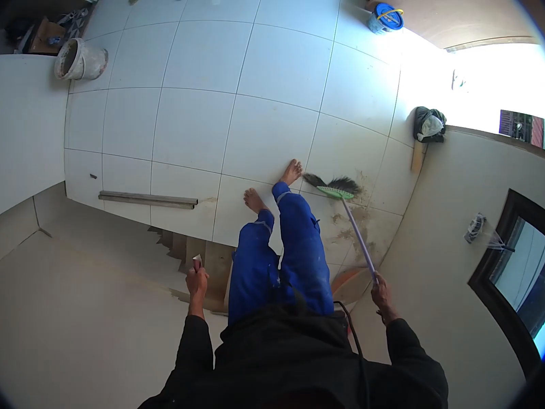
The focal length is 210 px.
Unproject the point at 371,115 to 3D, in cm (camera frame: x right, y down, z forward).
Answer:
(64.2, -56.7, 115.5)

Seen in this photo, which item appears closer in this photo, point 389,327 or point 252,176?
point 389,327

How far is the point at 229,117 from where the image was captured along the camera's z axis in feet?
3.833

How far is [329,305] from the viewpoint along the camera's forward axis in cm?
50.7

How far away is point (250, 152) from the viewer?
122.5cm

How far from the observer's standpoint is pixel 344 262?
156.4 cm

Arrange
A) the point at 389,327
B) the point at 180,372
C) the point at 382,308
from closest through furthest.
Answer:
the point at 180,372
the point at 389,327
the point at 382,308

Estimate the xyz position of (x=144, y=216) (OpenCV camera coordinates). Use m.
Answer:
(-0.989, 0.099, 1.412)

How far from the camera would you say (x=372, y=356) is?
4.545ft

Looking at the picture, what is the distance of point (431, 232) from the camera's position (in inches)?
40.46

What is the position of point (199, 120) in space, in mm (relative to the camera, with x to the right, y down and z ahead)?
(-447, -527, 1175)

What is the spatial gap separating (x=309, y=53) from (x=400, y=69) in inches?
26.99

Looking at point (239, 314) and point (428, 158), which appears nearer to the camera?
point (239, 314)

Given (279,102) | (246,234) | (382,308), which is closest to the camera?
(382,308)

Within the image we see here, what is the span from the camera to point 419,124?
44.48 inches

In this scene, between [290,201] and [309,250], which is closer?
[309,250]

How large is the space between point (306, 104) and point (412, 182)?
986 mm

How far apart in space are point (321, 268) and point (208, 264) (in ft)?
4.736

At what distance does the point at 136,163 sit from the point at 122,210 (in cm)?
45.5

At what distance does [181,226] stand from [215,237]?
0.268m

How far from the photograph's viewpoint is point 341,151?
4.076ft

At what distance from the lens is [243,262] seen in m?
0.689

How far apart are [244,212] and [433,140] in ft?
4.712
